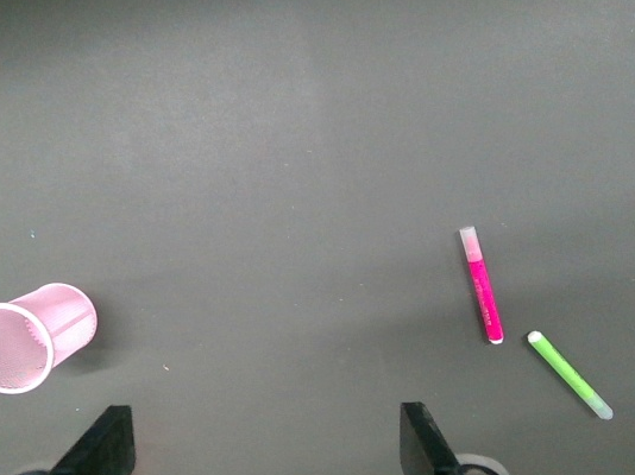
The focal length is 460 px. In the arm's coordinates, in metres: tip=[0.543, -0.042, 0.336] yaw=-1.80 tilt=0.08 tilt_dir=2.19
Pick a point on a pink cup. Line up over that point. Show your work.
Pink cup: at (12, 343)
Spot straight below the gripper: (305, 270)
Gap right in the picture ~ -0.310 m
Gap up in the picture ~ -0.067 m
Picture right, in the arm's axes = (cos(yaw), sin(yaw)) = (cos(-1.80), sin(-1.80)) = (-0.227, -0.974)
Picture up, in the arm's axes = (-sin(yaw), cos(yaw)) = (0.974, -0.227)
Move = gap right * picture right + gap up * picture up = -0.310 * (-0.227, -0.974) + (-0.067) * (0.974, -0.227) = (0.005, 0.317) m
Goal = tip + move = (0.543, -0.042) + (0.005, 0.317) = (0.548, 0.275) m
Distance to move = sqrt(0.005**2 + 0.317**2) = 0.317 m
Lined up before the move (within 0.02 m)? 0.317 >= 0.02, so no
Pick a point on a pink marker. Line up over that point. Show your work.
Pink marker: at (485, 296)
Spot straight below the gripper: (305, 270)
Gap right in the picture ~ 0.193 m
Gap up in the picture ~ -0.029 m
Picture right, in the arm's axes = (cos(yaw), sin(yaw)) = (cos(-1.80), sin(-1.80)) = (-0.227, -0.974)
Picture up, in the arm's axes = (-sin(yaw), cos(yaw)) = (0.974, -0.227)
Move = gap right * picture right + gap up * picture up = 0.193 * (-0.227, -0.974) + (-0.029) * (0.974, -0.227) = (-0.072, -0.181) m
Goal = tip + move = (0.543, -0.042) + (-0.072, -0.181) = (0.471, -0.223) m
Distance to move = sqrt((-0.072)**2 + (-0.181)**2) = 0.195 m
Lined up before the move (within 0.02 m)? 0.195 >= 0.02, so no
